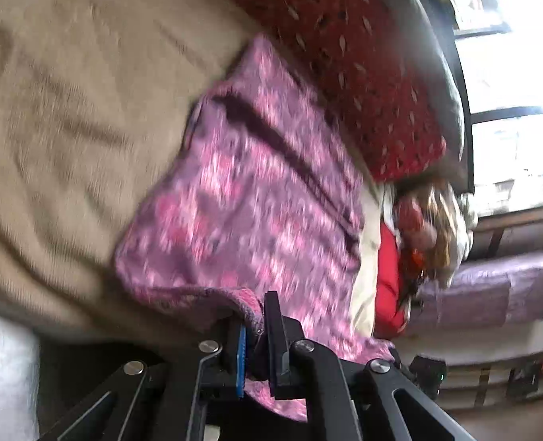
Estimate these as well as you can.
### Say how far pixel x=216, y=268 is from pixel x=160, y=184. Measure in centimetres. Just the number.
9.3

### What's the additional depth of pixel x=346, y=259 compared with pixel x=261, y=323 in centimetres? Just the number.
35.9

### Compute the depth of pixel x=332, y=203 in camera coordinates. Measure in centimetres. Just the number.
41.0

